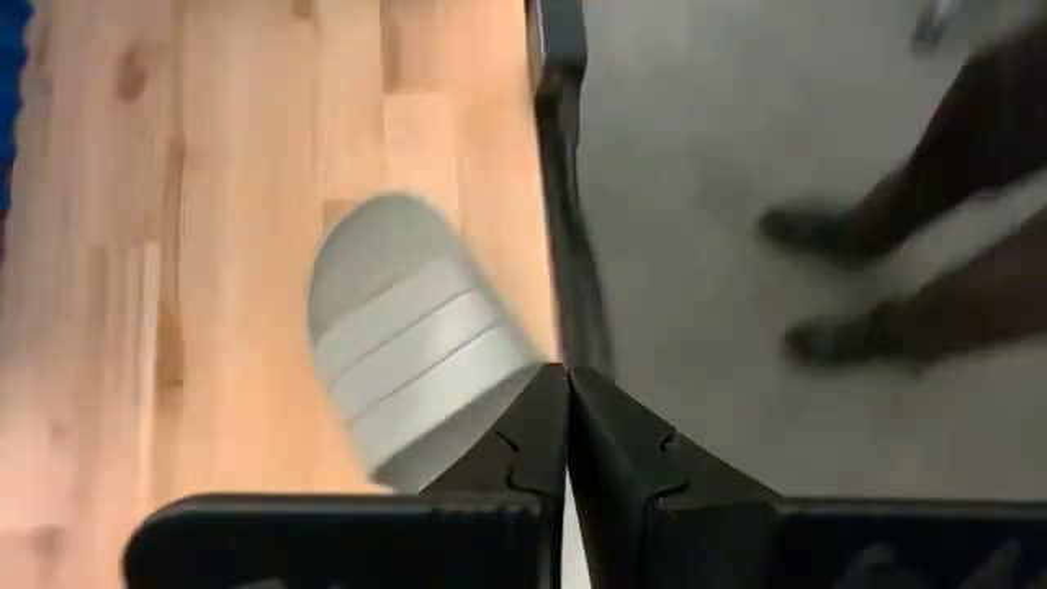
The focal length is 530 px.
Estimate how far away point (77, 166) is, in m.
0.312
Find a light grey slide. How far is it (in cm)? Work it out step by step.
Location: (427, 360)
Edge pixels: (327, 390), (485, 281)
Apparent span = sqrt((485 - 327)^2 + (390 - 281)^2) = 192 px
Actual span ≈ 10.0 cm
Depth = focal length * actual span / apparent span = 530 * 10.0 / 192 = 27.6 cm
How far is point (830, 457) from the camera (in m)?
1.131
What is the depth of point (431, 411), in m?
0.249
